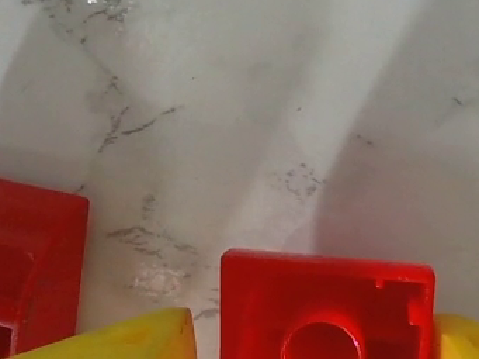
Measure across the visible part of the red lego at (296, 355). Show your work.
Physical size ≈ 3.2 cm
Edges: (221, 355), (429, 357)
Size in pixels = √((429 - 221)² + (357 - 355)²) = 208 px
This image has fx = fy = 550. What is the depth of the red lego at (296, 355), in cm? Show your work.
Distance from the camera = focal length · physical size / size in pixels = 550 · 3.2 / 208 = 8.5 cm
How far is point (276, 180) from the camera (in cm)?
10.5
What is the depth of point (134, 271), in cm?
11.1
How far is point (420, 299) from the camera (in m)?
0.08
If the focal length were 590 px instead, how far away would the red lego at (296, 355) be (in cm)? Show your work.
Distance from the camera = focal length · physical size / size in pixels = 590 · 3.2 / 208 = 9.1 cm
